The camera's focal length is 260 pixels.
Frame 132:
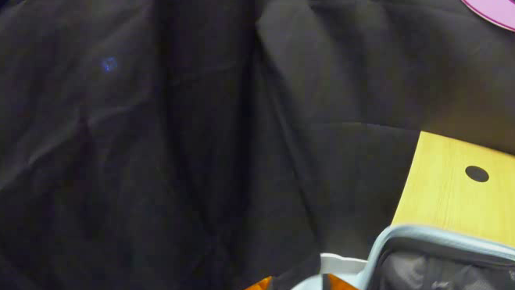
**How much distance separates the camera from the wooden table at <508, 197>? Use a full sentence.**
From the viewpoint of this photo, the wooden table at <508, 197> is 26.0 centimeters away.

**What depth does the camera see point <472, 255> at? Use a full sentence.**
Looking through the camera, point <472, 255> is about 16.1 centimeters away.

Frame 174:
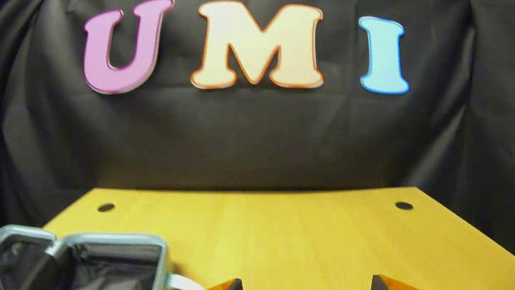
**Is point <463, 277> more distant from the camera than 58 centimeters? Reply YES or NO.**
NO

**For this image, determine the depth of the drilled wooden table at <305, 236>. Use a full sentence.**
The camera's distance to the drilled wooden table at <305, 236> comes out to 47.4 centimeters.

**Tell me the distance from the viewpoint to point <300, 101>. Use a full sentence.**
The depth of point <300, 101> is 64.5 centimeters.

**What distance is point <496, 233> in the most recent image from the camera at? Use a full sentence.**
The estimated depth of point <496, 233> in the most recent image from the camera is 48.0 centimeters.

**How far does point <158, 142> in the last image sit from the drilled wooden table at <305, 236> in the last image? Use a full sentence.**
The 3D distance between the drilled wooden table at <305, 236> in the last image and point <158, 142> in the last image comes to 47.3 centimeters.

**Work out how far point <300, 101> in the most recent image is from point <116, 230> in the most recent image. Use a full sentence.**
The estimated distance from point <116, 230> in the most recent image to point <300, 101> in the most recent image is 58.2 centimeters.

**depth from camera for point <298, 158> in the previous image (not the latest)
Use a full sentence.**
Seen from the camera, point <298, 158> in the previous image (not the latest) lies at a depth of 66.2 centimeters.

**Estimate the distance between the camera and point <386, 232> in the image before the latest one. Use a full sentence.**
The camera depth at point <386, 232> in the image before the latest one is 21.3 centimeters.

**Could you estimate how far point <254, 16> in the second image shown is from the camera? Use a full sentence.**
From where the picture was taken, point <254, 16> in the second image shown is about 59.8 centimeters away.

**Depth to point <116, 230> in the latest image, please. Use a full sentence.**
The camera sees point <116, 230> in the latest image at a depth of 48.2 centimeters.

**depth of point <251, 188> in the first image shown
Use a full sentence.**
The picture puts point <251, 188> in the first image shown at a depth of 61.3 centimeters.

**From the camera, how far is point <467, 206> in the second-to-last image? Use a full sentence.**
Along the camera's viewing axis, point <467, 206> in the second-to-last image is 28.1 centimeters out.

